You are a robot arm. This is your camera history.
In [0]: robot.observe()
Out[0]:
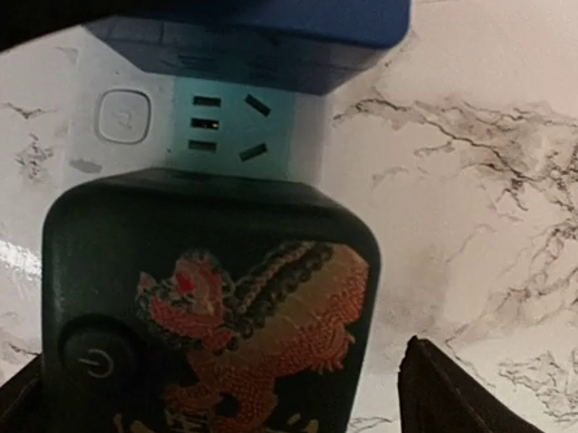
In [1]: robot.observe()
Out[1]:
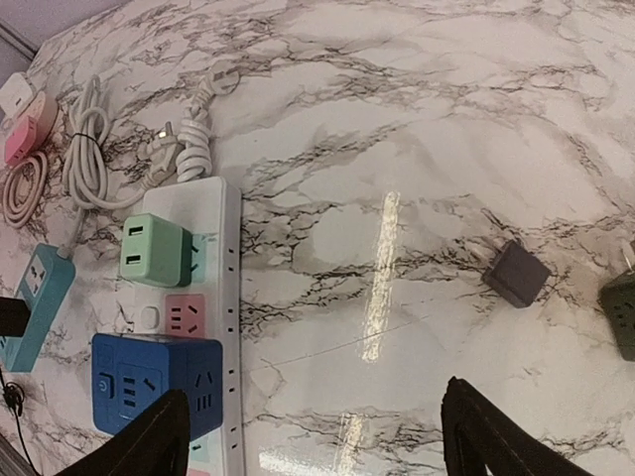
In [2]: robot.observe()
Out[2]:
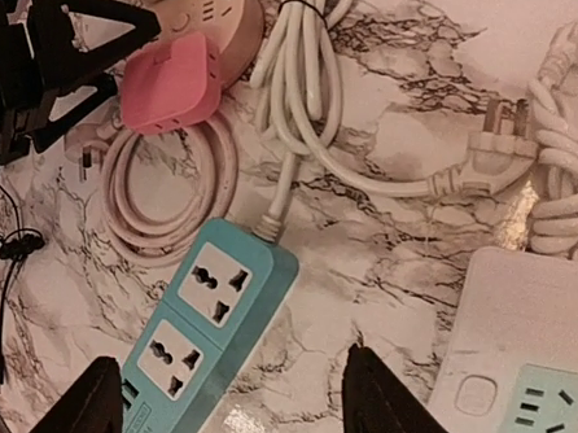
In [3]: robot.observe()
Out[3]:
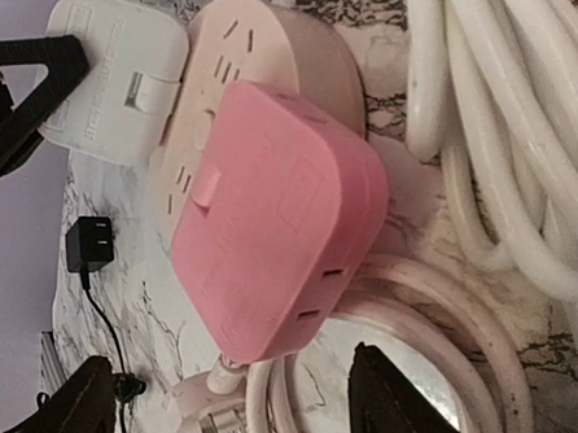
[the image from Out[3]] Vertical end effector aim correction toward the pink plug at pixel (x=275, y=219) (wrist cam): up
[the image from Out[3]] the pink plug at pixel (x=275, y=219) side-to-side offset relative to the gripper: right: 1.0 cm
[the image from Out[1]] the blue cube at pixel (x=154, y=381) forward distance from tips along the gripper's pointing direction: 4.1 cm
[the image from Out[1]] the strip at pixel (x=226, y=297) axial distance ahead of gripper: 12.1 cm
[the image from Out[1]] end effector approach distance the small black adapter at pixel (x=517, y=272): 8.6 cm
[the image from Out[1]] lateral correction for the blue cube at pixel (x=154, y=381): left
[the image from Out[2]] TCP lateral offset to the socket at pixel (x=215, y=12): left: 0.5 cm
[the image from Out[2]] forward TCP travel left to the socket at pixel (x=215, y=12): 23.6 cm
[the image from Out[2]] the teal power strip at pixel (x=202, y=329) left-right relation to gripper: left
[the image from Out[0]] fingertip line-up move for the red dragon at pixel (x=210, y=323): left: 0.3 cm, up: 3.5 cm
